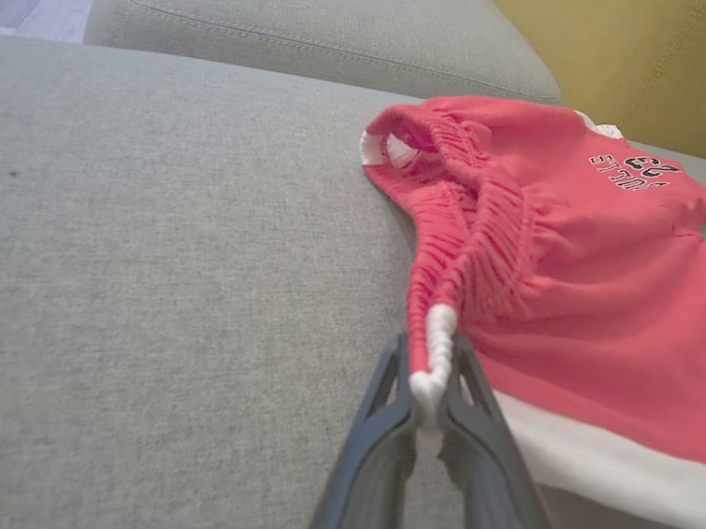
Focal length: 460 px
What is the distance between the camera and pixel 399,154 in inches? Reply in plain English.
Approximately 10.2 in.
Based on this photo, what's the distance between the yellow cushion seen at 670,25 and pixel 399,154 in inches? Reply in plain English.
That's roughly 17.3 in.
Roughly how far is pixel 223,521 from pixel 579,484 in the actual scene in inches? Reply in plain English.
Estimated: 4.2 in.
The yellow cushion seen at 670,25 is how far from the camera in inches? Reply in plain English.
Its depth is about 18.2 in.
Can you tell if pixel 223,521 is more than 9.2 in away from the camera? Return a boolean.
False
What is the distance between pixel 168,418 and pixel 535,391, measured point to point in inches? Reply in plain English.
The distance is about 4.8 in.
